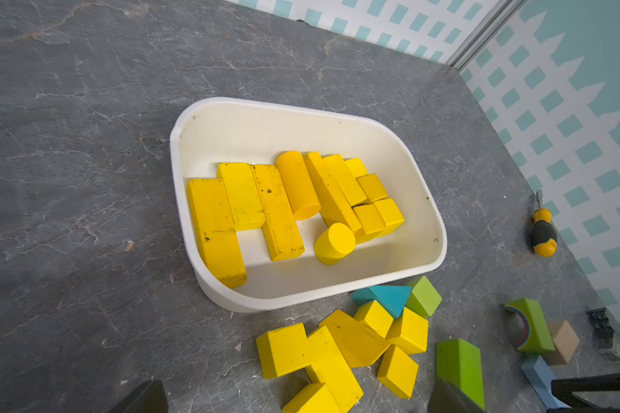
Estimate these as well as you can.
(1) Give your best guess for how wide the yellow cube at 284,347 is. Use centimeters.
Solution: 3.9 cm.
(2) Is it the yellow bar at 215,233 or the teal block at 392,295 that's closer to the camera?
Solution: The yellow bar.
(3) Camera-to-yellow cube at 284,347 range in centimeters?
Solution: 20.0 cm.
